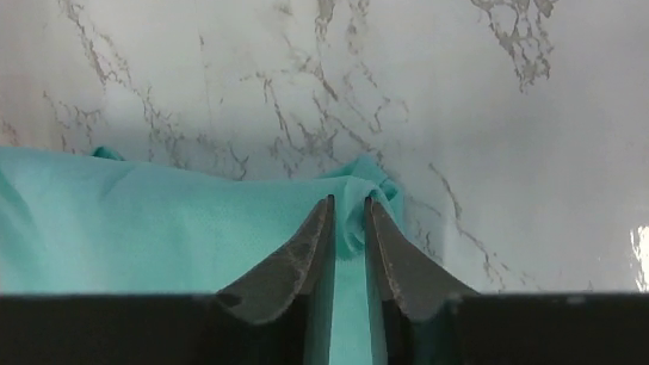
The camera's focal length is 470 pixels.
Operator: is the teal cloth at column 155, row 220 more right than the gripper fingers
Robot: No
